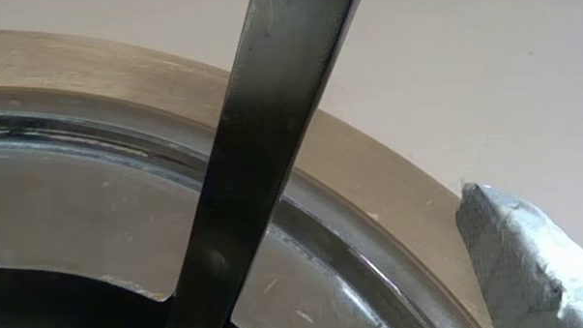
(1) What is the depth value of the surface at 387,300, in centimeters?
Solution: Somewhere near 16.5 centimeters.
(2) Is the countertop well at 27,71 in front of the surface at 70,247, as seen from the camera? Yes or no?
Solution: no
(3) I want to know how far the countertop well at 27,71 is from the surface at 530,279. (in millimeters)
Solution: Straight line: 151 millimeters.
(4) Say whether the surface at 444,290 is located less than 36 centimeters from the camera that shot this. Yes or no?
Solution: yes
